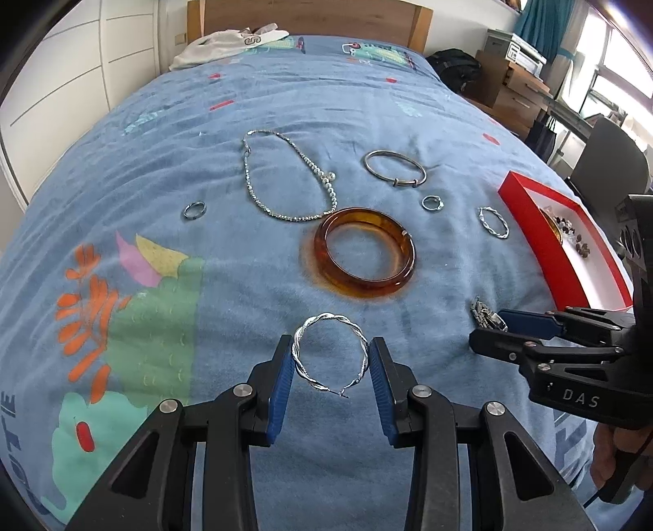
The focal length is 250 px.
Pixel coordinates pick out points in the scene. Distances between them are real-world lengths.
### How far are pixel (201,398) and pixel (279,349) from each other?
approx 64 mm

### Of pixel (139,148) and pixel (282,287), which sits deeper in the scene?
Pixel (139,148), by depth.

### How far into the scene is pixel (425,398), counting from the camera?
Close to 72 mm.

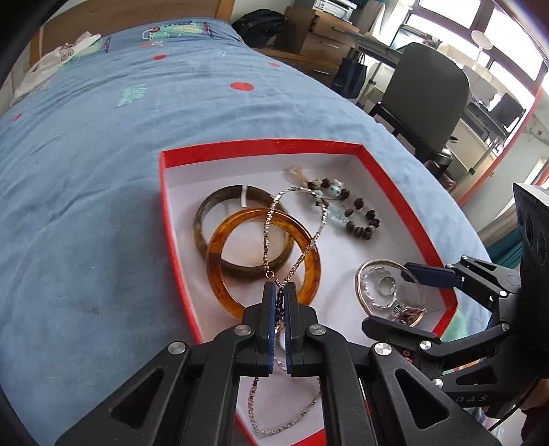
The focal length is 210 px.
### How far are pixel (154,127) and pixel (280,96) from each other?
approx 217 mm

### Of pixel (149,292) and pixel (187,109), which sits deeper in the scene?
Pixel (187,109), by depth.

### How far into the scene is pixel (242,144), counting from the camera?
Close to 154 mm.

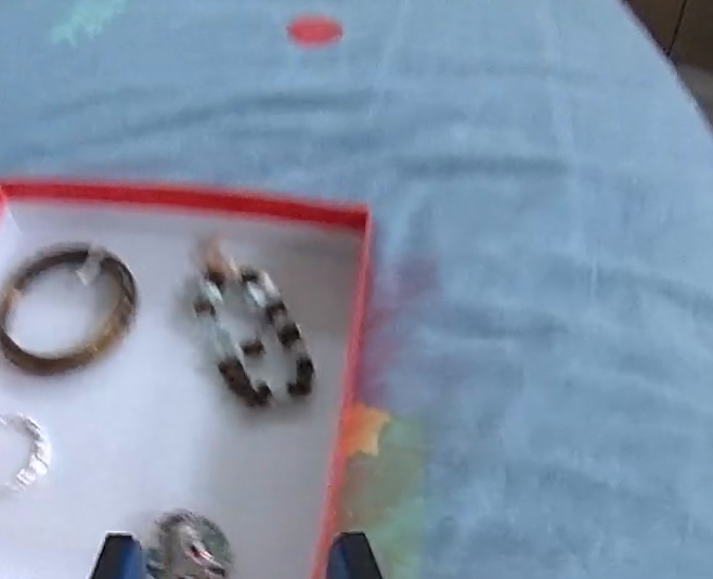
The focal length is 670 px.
### How far are pixel (653,283) and pixel (658,1) from each other?
approx 1406 mm

### Of pixel (658,1) and pixel (12,279), which sits deeper in the scene?
Pixel (658,1), by depth.

### How far into the scene is pixel (353,167), counting from the camera?
Close to 386 mm.

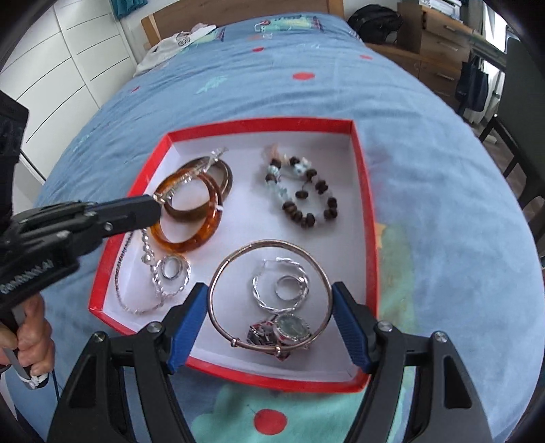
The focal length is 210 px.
### How far are pixel (143,98) and pixel (403,344) from each other?
approx 708 mm

### How far into the scene is pixel (321,386), counting from the camera?
Close to 80 mm.

